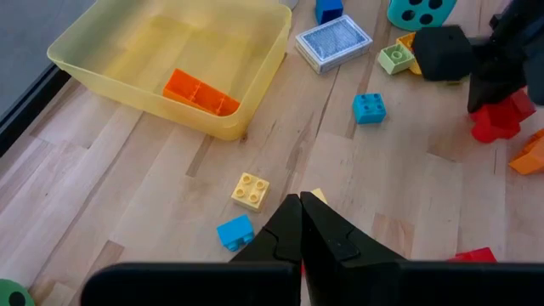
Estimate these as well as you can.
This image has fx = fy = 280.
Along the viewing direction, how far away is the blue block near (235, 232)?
about 26.4 centimetres
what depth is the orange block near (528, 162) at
about 30.4 centimetres
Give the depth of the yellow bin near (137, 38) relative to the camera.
about 42.3 centimetres
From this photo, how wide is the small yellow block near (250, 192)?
about 3.2 centimetres
